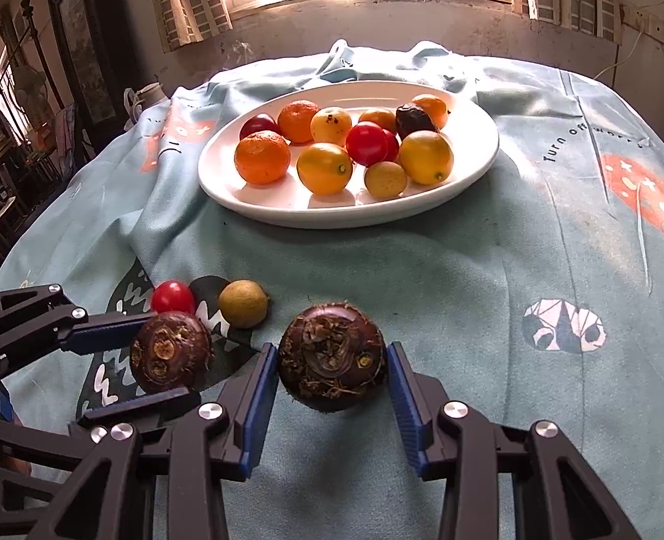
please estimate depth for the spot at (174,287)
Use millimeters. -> 169
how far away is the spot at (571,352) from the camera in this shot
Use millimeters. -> 116
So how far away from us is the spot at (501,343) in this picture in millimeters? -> 131
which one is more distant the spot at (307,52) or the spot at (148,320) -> spot at (307,52)
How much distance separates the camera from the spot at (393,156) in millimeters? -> 206
